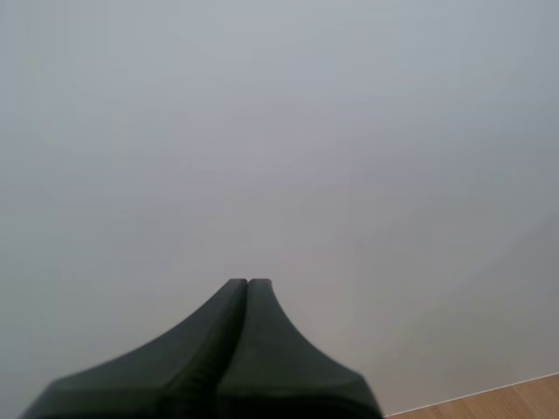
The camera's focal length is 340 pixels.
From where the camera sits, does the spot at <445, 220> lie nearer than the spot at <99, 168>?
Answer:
no
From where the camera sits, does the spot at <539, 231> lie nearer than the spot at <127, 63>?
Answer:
no
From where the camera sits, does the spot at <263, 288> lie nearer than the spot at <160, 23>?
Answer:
yes
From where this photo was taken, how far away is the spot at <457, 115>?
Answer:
approx. 317 mm
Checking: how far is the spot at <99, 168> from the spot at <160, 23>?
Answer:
approx. 135 mm
